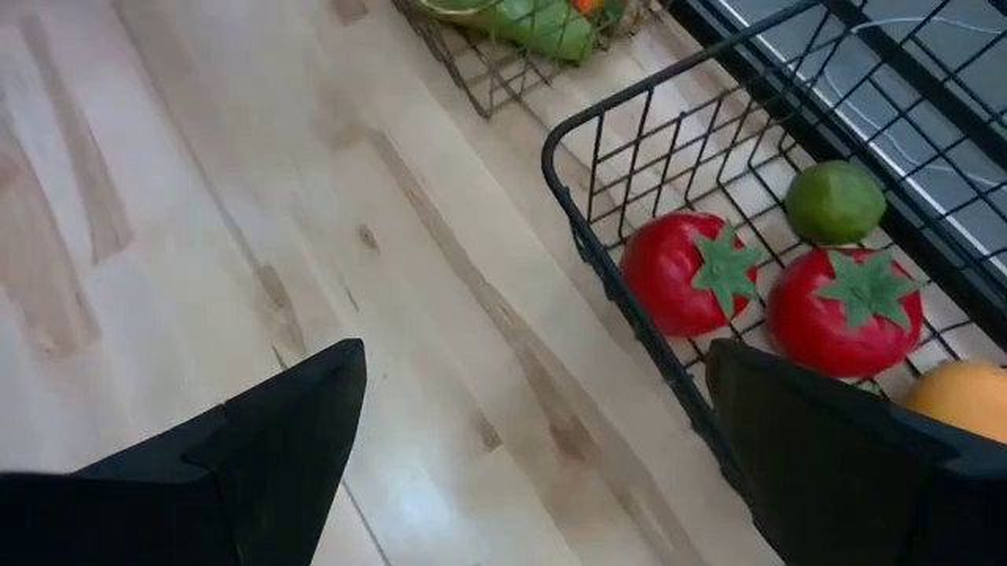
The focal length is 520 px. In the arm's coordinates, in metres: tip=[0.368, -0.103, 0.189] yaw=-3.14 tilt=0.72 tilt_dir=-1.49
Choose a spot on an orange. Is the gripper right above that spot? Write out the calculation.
Orange: pixel (955, 395)
Going straight down, the gripper lands at: (543, 431)
Gap right in the picture ~ 0.199 m
Gap up in the picture ~ 0.013 m
Picture right, in the arm's axes = (cos(yaw), sin(yaw)) = (cos(-3.14), sin(-3.14)) = (-1.000, -0.002)
Picture up, in the arm's axes = (-sin(yaw), cos(yaw)) = (0.002, -1.000)
Move = gap right * picture right + gap up * picture up = 0.199 * (-1.000, -0.002) + 0.013 * (0.002, -1.000) = (-0.199, -0.013) m
Goal = tip + move = (0.368, -0.103) + (-0.199, -0.013) = (0.169, -0.116) m
Length of the move = sqrt((-0.199)**2 + (-0.013)**2) = 0.199 m
Lined up (within 0.02 m)? 0.199 >= 0.02, so no
